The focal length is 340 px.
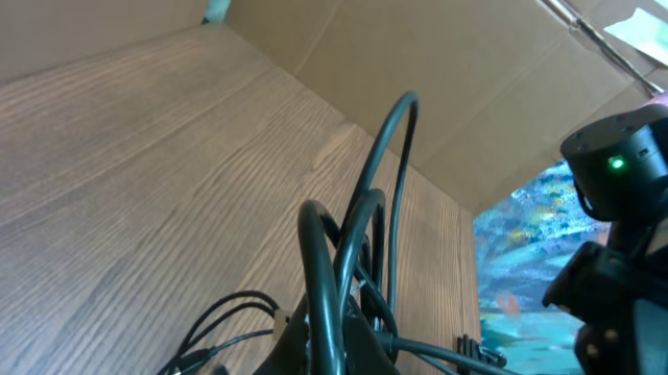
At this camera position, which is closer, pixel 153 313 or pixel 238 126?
pixel 153 313

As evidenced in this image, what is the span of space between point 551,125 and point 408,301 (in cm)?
48.9

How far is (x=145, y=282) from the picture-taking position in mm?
361

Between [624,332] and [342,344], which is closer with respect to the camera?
[342,344]

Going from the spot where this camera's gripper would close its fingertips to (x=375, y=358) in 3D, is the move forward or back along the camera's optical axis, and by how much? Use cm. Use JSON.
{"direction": "back", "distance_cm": 3.6}

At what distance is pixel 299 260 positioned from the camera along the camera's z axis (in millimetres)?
492

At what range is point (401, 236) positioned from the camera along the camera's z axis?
66.3 cm

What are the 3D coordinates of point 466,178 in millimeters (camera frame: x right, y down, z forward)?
(324, -23, 838)

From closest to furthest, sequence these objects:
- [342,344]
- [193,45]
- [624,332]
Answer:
[342,344]
[624,332]
[193,45]

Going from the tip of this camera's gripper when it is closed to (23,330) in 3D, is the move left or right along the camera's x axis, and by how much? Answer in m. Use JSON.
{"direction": "left", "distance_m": 0.263}

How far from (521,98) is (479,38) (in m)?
0.15

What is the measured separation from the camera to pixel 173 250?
40.0 centimetres

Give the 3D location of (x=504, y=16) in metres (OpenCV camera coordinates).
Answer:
(0.319, -0.323, 0.632)

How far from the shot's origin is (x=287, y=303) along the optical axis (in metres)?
0.44

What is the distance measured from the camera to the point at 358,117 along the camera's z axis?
2.740 feet

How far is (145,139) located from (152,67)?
17.1 cm

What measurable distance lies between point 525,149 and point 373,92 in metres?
0.37

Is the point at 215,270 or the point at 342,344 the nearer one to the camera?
the point at 342,344

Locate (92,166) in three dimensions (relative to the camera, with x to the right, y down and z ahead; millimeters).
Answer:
(-293, -26, 406)

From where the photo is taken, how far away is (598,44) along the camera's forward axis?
0.61 metres

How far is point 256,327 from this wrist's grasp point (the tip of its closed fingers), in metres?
0.34

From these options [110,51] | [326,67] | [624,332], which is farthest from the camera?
[326,67]

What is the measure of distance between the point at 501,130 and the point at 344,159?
35.6cm

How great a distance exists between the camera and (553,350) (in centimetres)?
110.3

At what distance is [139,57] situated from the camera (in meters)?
0.56

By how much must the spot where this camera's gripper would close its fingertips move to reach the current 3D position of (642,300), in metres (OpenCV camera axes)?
(0.172, 0.029, 0.091)

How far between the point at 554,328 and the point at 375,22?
105.5cm
